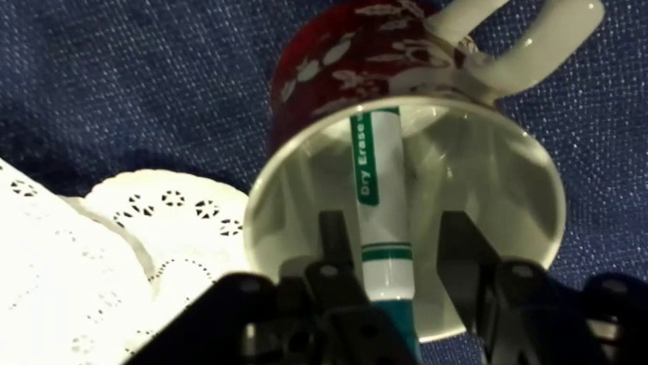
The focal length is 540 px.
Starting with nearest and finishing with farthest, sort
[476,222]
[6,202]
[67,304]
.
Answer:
[476,222], [6,202], [67,304]

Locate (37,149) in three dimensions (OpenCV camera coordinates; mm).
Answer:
(-136, -16, 249)

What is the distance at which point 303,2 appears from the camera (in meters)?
0.210

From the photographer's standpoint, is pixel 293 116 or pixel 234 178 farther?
pixel 234 178

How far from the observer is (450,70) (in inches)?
6.25

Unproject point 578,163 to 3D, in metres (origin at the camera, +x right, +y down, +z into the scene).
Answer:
(0.114, -0.008, 0.250)

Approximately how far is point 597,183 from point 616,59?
2.38 inches

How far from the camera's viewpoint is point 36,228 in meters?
0.267

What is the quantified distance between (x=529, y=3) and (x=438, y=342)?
0.199 m

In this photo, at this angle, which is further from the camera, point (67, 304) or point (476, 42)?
point (67, 304)

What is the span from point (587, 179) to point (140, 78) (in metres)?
0.206

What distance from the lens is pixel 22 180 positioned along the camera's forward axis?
0.240 m

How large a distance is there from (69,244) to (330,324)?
21.9 centimetres

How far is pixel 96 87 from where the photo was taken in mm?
228

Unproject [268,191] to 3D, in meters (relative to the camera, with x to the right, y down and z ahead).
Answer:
(-0.017, 0.003, 0.165)

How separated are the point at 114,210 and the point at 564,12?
0.217m

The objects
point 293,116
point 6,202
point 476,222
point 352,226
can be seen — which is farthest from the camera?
point 6,202

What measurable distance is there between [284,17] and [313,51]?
0.031 metres

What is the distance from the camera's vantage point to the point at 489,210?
186 mm

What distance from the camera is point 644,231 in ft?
0.909

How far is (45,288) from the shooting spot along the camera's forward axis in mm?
292

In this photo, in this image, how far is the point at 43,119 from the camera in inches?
9.42

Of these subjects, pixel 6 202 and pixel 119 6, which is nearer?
pixel 119 6
